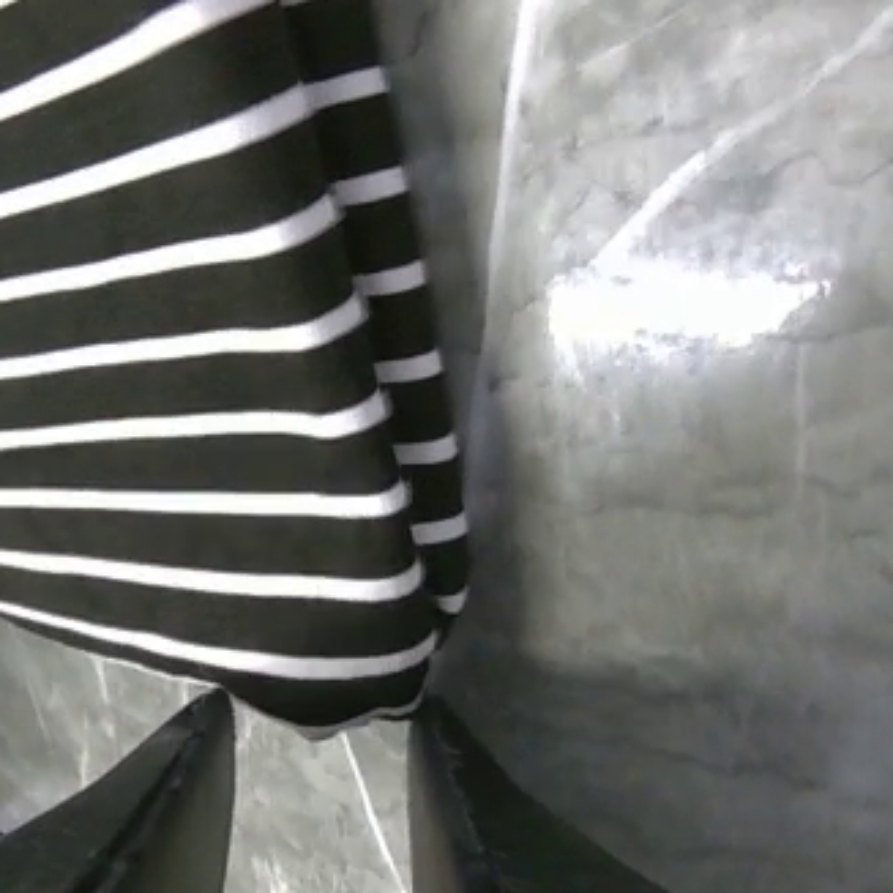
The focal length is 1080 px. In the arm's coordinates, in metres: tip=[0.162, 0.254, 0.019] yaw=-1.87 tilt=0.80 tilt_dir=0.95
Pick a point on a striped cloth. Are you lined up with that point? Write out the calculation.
Striped cloth: pixel (58, 200)
Going straight down, the gripper lands at: (319, 723)
Error right in the picture ≈ -0.030 m
Error up in the picture ≈ 0.068 m
Picture right, in the arm's axes = (cos(yaw), sin(yaw)) = (cos(-1.87), sin(-1.87)) = (-0.295, -0.956)
Picture up, in the arm's axes = (-sin(yaw), cos(yaw)) = (0.956, -0.295)
Move = error right × picture right + error up × picture up = -0.030 × (-0.295, -0.956) + 0.068 × (0.956, -0.295) = (0.074, 0.009) m
Goal = tip + move = (0.162, 0.254) + (0.074, 0.009) = (0.236, 0.263) m
Distance to move = √(0.074² + 0.009²) = 0.075 m
Lined up (within 0.02 m)? 0.075 ≥ 0.02, so no
